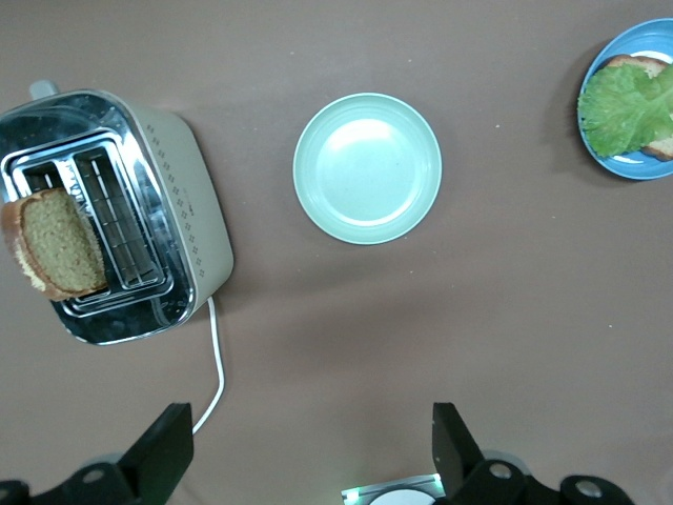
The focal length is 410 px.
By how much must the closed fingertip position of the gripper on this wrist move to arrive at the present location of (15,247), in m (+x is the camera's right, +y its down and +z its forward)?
(-0.275, -0.070, 0.190)

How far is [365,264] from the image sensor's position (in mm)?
601

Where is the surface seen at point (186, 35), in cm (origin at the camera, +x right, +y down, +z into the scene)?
(-20.2, -29.2, 53.3)

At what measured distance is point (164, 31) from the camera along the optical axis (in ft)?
1.745

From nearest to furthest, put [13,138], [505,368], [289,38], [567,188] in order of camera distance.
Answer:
[13,138] → [289,38] → [567,188] → [505,368]

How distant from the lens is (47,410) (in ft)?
2.131

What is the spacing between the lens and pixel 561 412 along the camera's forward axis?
2.143 feet

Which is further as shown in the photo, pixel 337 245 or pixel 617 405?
pixel 617 405

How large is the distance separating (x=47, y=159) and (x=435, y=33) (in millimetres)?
477

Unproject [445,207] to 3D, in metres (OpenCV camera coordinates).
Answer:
(0.151, -0.070, 0.583)

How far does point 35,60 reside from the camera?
53.9 cm

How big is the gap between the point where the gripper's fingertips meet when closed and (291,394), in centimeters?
50.9

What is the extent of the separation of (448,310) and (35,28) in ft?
2.246

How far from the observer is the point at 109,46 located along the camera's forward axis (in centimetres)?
53.6

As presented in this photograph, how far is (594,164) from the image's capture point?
1.877 ft

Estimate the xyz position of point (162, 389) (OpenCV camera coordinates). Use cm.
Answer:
(-28.1, 21.1, 64.2)

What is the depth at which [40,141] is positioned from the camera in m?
0.382

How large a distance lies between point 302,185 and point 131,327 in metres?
0.274

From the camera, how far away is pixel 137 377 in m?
0.637

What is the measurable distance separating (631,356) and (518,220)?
0.953 feet

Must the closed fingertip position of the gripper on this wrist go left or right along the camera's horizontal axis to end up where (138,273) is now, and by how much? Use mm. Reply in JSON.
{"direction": "left", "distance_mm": 197}

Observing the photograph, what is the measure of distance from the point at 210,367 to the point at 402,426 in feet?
1.049

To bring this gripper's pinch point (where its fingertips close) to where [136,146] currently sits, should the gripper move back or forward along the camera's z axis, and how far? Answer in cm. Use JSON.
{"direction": "forward", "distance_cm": 22.4}

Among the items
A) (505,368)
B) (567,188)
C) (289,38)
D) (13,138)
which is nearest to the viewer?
(13,138)

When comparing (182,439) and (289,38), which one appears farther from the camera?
(289,38)

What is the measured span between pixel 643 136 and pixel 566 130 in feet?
0.296

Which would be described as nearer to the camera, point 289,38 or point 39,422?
point 289,38
